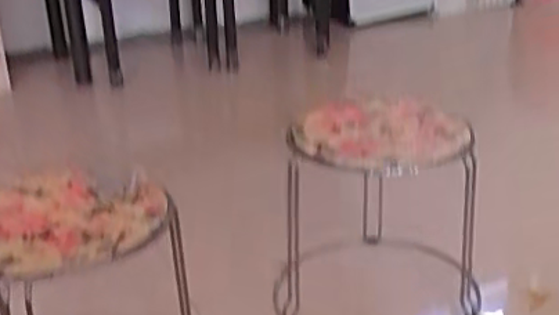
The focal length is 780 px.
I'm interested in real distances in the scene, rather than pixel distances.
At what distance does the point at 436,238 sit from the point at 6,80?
5.150 feet

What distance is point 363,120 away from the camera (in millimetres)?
1438

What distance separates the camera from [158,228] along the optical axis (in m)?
0.976

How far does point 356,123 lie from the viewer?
144.0cm

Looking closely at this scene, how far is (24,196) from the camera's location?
3.458 feet

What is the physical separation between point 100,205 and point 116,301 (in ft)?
0.984

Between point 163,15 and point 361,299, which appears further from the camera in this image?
point 163,15

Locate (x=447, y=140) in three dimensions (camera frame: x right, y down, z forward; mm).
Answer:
(278, -29, 1288)

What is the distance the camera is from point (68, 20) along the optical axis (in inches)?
104.42

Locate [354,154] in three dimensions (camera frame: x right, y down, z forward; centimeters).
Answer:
(11.8, -0.5, 121.8)

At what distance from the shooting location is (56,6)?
261.6 centimetres

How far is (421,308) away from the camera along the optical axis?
61.72 inches

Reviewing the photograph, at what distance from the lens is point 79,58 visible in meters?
2.722

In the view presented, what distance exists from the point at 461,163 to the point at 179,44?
1.848m

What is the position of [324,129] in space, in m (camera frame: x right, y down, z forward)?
(0.079, -0.050, 1.371)

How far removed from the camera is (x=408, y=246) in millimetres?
1575

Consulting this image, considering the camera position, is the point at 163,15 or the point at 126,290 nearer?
the point at 126,290

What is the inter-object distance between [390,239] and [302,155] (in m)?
0.425

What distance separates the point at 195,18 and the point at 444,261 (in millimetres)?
1525

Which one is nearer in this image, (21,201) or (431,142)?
(21,201)

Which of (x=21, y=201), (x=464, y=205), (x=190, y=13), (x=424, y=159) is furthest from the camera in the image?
(x=190, y=13)

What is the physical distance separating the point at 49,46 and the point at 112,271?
1758mm

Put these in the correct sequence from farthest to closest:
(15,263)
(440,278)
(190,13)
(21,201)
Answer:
(190,13) → (440,278) → (21,201) → (15,263)
